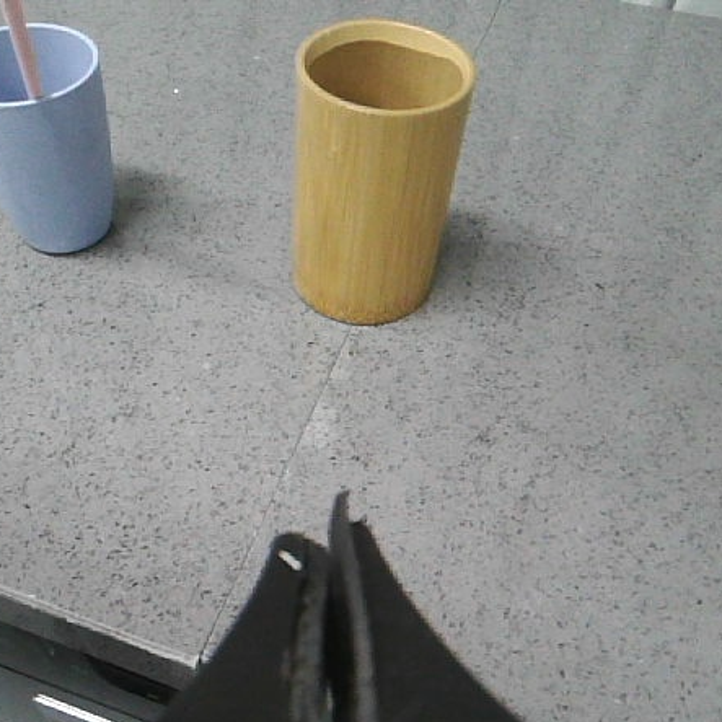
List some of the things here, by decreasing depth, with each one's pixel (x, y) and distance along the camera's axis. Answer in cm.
yellow cup: [382, 108], 41.4 cm
pink stick: [17, 31], 37.8 cm

